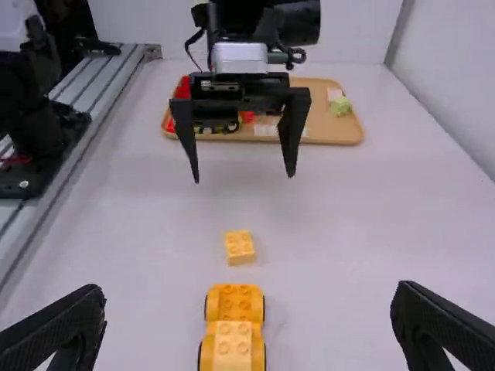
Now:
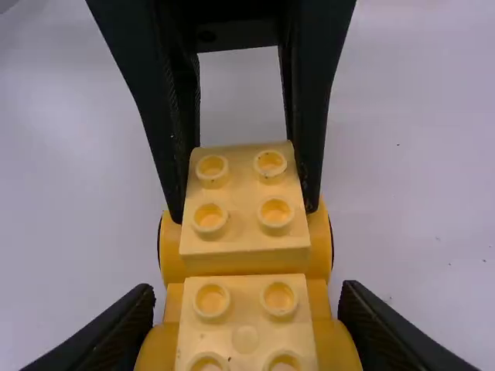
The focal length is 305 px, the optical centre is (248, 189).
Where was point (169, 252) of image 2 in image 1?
[209, 305]
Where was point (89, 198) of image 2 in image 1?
[166, 277]
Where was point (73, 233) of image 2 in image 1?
[162, 293]
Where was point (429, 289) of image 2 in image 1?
[297, 323]
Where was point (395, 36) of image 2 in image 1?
[318, 187]
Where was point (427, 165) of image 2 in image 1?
[312, 269]
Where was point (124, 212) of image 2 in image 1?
[182, 285]
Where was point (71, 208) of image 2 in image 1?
[159, 281]
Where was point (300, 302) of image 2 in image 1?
[245, 322]
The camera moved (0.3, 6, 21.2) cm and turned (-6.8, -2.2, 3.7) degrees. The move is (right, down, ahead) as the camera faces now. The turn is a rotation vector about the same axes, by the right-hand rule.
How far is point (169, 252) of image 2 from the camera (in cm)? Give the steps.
In image 1: (209, 305)
Lens distortion: small
With the camera's turn undone = (209, 305) rotated by (6.8, 2.2, -3.7) degrees = (228, 267)
Parallax in x = 228 − 169 = 59 px
Pixels from centre = 228 − 248 = -20 px
Depth = (focal length × move right − pixels from centre × move ahead) ÷ parallax = (305 × 0.3 − (-20) × 21.2) ÷ 59 = (91.5 − (-424)) ÷ 59 = 515.5 ÷ 59 = 8.7 cm
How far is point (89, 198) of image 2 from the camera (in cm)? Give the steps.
In image 1: (166, 277)
Lens distortion: small
With the camera's turn undone = (166, 277) rotated by (6.8, 2.2, -3.7) degrees = (185, 243)
Parallax in x = 185 − 89 = 96 px
Pixels from centre = 185 − 248 = -63 px
Depth = (focal length × move right − pixels from centre × move ahead) ÷ parallax = (305 × 0.3 − (-63) × 21.2) ÷ 96 = (91.5 − (-1335.6)) ÷ 96 = 1427.1 ÷ 96 = 14.9 cm
